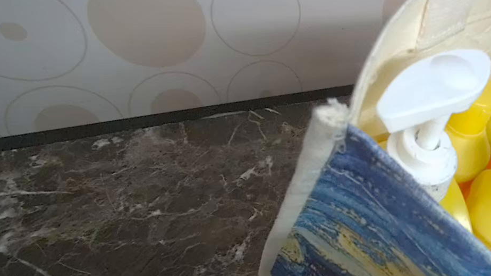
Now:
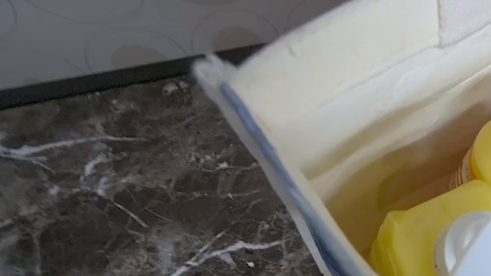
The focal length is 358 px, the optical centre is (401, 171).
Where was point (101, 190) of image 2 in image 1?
[3, 247]
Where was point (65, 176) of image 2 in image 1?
out of view
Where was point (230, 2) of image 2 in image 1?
[174, 65]
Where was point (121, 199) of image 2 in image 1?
[27, 254]
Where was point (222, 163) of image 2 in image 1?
[155, 210]
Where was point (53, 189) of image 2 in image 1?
out of view
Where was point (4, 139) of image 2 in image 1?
out of view
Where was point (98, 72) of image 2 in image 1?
[17, 134]
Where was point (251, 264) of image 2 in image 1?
out of view
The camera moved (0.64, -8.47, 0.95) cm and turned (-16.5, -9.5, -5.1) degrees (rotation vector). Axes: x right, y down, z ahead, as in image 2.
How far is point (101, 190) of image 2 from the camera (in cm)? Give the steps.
Match in image 1: (3, 247)
Lens distortion: small, but non-square pixels can throw off triangulation
Depth by eye ≈ 36.3 cm
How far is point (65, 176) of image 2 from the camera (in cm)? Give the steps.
Match in image 1: out of view, so can't triangulate
Depth by eye ≈ 36.2 cm
